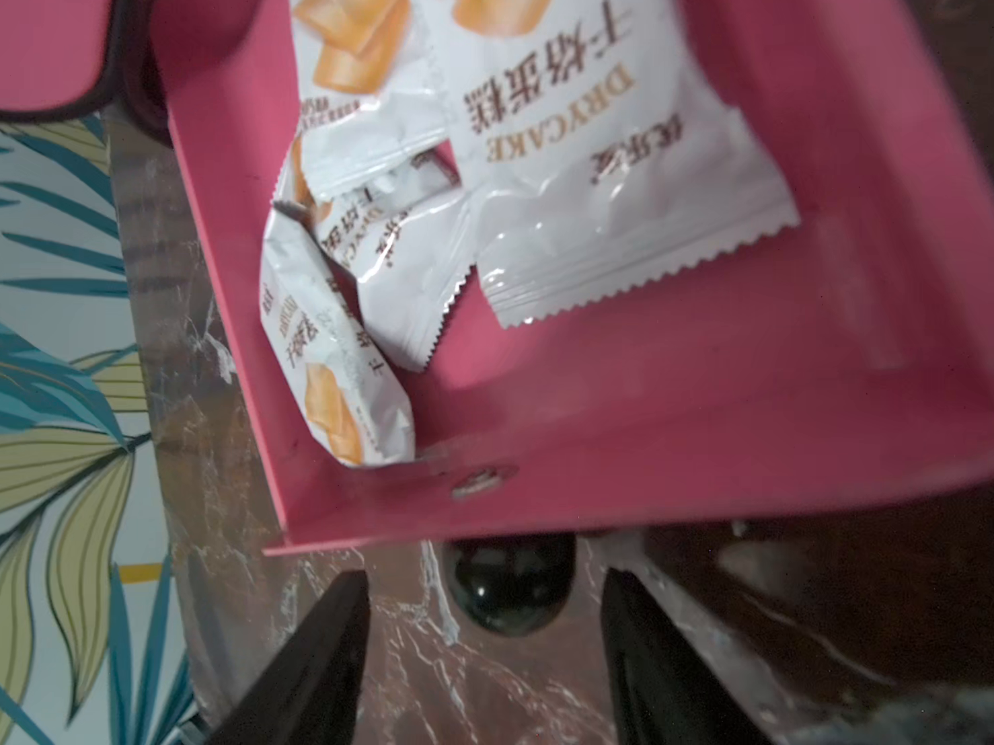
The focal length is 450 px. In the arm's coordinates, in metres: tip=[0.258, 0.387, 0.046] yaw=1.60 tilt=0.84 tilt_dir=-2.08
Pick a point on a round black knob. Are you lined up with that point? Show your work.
Round black knob: pixel (508, 588)
Where the gripper would land, going straight down: (484, 593)
Offset right in the picture ≈ 0.008 m
Offset up in the picture ≈ 0.006 m
Picture right, in the arm's axes = (cos(yaw), sin(yaw)) = (cos(1.60), sin(1.60)) = (-0.029, 1.000)
Picture up, in the arm's axes = (-sin(yaw), cos(yaw)) = (-1.000, -0.029)
Move = offset right × picture right + offset up × picture up = 0.008 × (-0.029, 1.000) + 0.006 × (-1.000, -0.029) = (-0.006, 0.008) m
Goal = tip + move = (0.258, 0.387) + (-0.006, 0.008) = (0.252, 0.395) m
Distance to move = √((-0.006)² + 0.008²) = 0.010 m
Lined up (within 0.02 m)? 0.010 < 0.02, so yes
